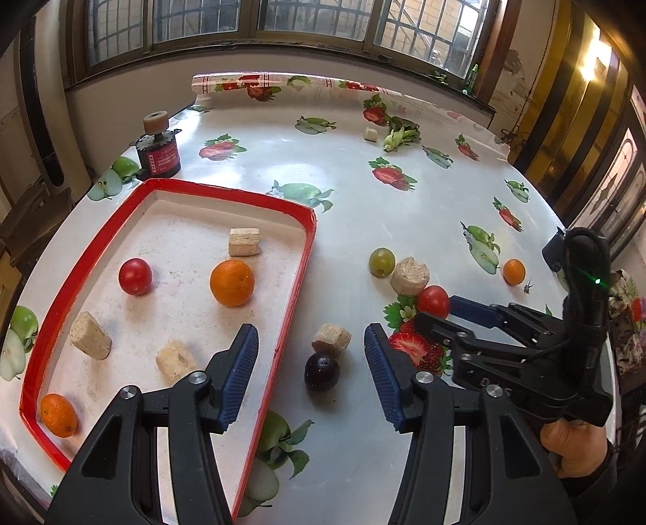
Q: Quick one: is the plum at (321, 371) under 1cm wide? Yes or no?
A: No.
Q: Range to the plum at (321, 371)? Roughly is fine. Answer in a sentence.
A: The camera is 15cm from the plum at (321, 371).
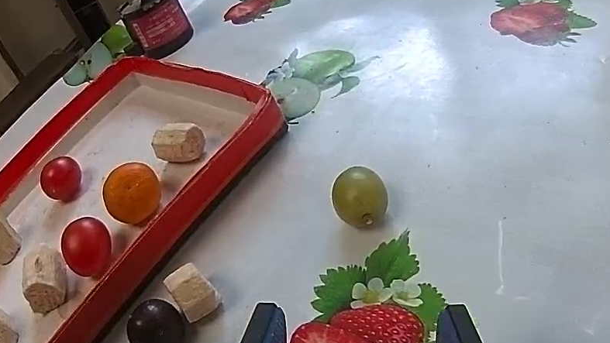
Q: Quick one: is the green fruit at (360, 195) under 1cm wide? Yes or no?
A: No.
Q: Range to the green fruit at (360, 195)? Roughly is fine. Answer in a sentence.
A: The camera is 21cm from the green fruit at (360, 195).
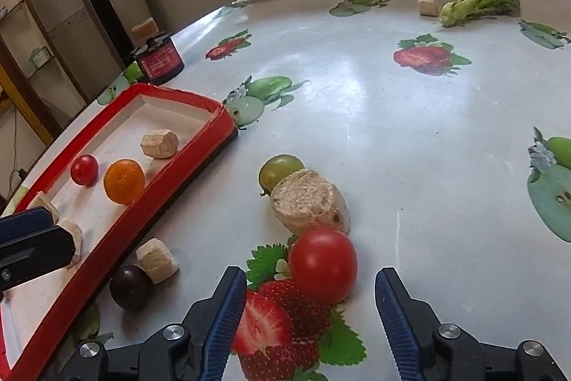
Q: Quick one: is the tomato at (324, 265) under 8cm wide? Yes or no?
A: Yes.
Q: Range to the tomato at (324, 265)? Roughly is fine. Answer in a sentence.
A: The camera is 13cm from the tomato at (324, 265).
